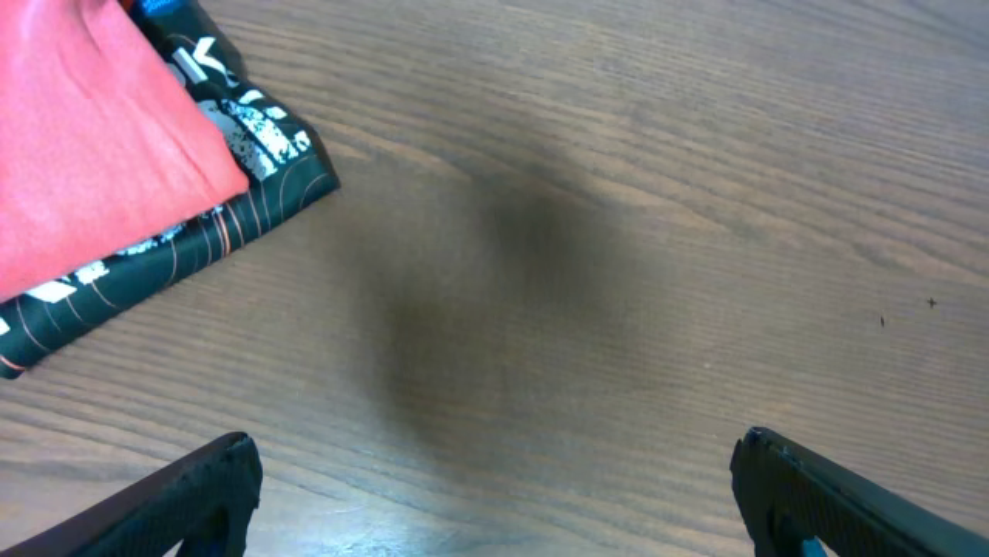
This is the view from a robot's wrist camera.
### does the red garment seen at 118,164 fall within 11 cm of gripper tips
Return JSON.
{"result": false}

